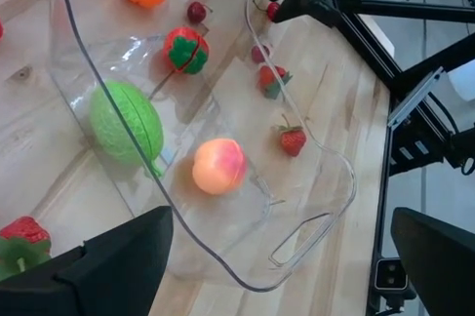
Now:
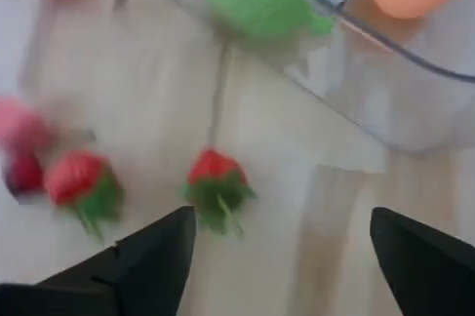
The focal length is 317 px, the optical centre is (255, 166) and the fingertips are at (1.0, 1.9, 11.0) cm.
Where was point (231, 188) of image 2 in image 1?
[34, 254]
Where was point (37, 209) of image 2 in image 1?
out of view
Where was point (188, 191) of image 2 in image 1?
out of view
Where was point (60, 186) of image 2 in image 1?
out of view
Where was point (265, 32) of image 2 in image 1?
[118, 158]
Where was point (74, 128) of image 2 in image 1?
out of view
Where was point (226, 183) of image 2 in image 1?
[32, 249]
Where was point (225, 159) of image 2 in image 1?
[41, 230]
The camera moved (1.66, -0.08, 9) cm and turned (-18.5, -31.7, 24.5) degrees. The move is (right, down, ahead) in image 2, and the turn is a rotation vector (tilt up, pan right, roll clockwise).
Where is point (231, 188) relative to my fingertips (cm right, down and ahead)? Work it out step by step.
In image 1: (34, 254)
Lens distortion: small, but the shift is too small to rely on once the turn is undone
Depth ≈ 15.9 cm
Right of the camera = (x - centre x) · depth / focal length = (231 - 255) · 15.9 / 317 = -1.2 cm
Down from the camera = (y - centre y) · depth / focal length = (188 - 166) · 15.9 / 317 = 1.1 cm
Offset = (right, down, depth) - fingertips = (-1.2, 1.1, 15.9) - (1.0, 1.9, 11.0) = (-2.2, -0.8, 4.9) cm
Between the fingers? no
